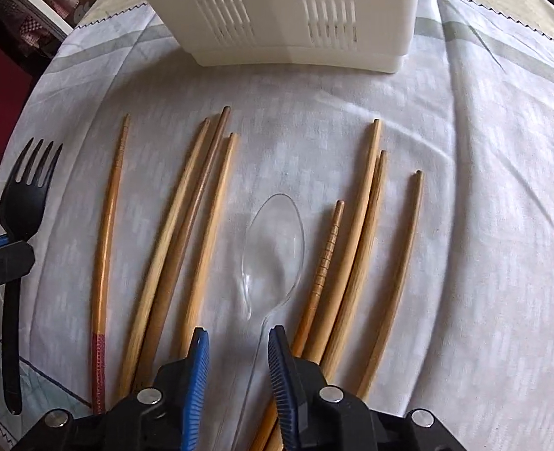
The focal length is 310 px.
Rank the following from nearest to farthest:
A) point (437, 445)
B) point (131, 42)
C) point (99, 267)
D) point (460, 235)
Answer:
point (437, 445)
point (460, 235)
point (99, 267)
point (131, 42)

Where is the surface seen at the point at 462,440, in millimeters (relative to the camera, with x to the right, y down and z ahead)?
(93, 94, 97)

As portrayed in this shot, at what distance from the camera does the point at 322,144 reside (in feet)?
0.487

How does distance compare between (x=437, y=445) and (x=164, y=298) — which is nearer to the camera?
(x=437, y=445)

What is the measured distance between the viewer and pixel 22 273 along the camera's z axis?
10.7 cm

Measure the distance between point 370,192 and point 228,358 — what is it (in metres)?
0.100

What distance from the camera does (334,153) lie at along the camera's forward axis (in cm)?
14.6

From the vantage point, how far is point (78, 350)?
144 mm

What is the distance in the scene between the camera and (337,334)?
0.121 m

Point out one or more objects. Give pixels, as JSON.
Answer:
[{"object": "clear plastic spoon", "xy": [274, 245]}]

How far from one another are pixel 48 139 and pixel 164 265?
0.177 metres

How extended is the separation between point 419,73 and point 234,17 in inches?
4.19

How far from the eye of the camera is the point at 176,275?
143 millimetres

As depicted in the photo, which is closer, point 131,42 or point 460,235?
point 460,235

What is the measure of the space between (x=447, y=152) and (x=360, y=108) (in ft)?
0.163

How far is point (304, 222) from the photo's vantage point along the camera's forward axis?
0.458 ft

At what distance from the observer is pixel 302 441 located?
0.058m

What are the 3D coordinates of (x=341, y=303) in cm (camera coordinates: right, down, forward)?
(2.8, 3.2, 12.5)
